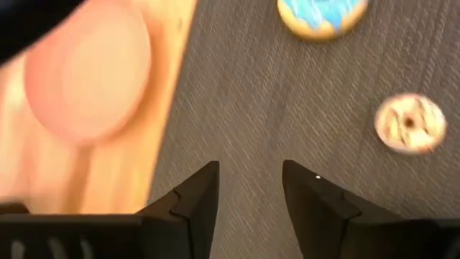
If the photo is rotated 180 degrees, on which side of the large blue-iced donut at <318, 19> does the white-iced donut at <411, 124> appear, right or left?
Left.
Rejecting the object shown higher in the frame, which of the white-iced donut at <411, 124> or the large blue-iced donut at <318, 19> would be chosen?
The white-iced donut.
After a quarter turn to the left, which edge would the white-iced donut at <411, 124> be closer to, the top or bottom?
Top.
